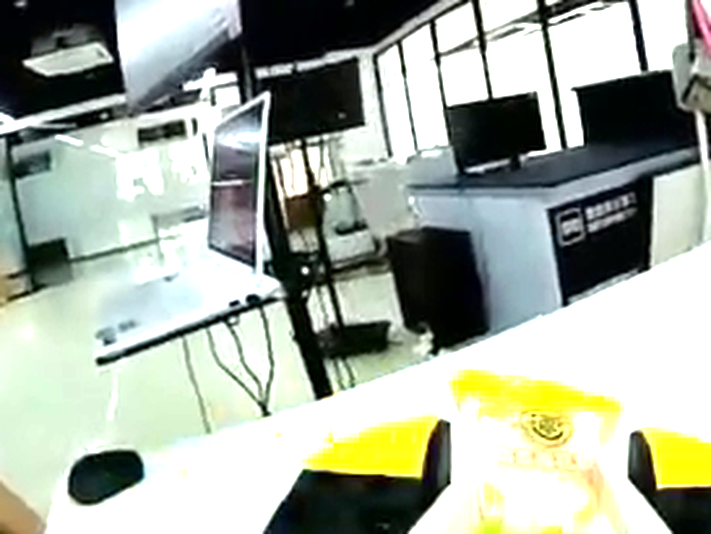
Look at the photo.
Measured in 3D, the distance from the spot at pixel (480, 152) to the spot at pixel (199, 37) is 2.33 m.
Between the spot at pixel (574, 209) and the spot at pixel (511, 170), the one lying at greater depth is the spot at pixel (511, 170).
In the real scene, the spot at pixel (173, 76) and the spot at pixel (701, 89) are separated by 2.21 m, point to point.
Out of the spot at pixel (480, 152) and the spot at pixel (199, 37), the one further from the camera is the spot at pixel (480, 152).
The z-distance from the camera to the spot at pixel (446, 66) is 4.97 m.
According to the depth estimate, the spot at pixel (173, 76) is 0.73 m from the camera.
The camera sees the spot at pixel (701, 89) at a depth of 1.96 m.
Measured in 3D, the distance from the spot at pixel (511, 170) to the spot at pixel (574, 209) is 0.65 m.
